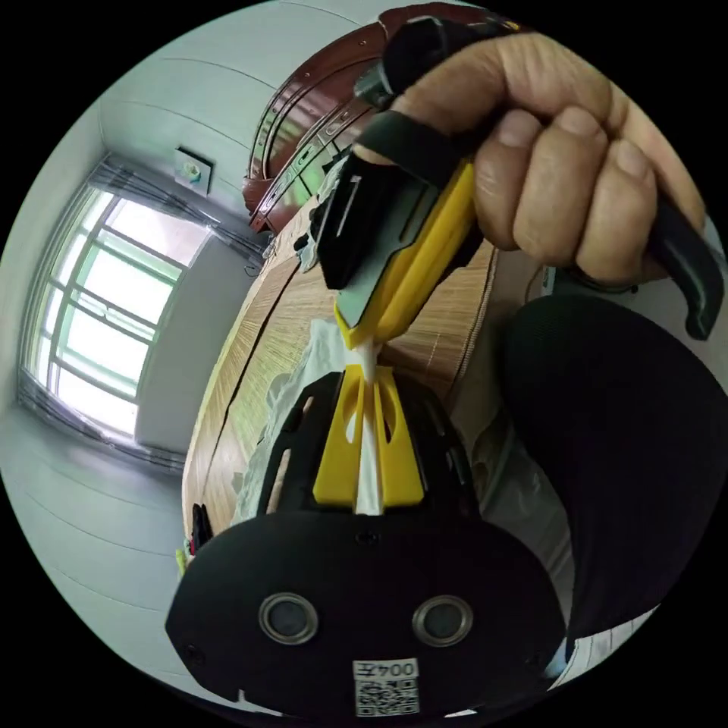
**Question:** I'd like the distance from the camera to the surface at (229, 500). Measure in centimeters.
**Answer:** 97.4

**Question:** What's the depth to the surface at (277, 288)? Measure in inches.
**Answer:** 63.8

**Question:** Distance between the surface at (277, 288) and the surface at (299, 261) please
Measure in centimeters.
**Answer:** 29.8

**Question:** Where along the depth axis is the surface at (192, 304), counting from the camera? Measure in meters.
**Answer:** 3.098

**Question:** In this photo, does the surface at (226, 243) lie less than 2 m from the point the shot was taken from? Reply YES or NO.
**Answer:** NO

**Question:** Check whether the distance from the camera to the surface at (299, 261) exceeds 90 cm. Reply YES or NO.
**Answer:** YES

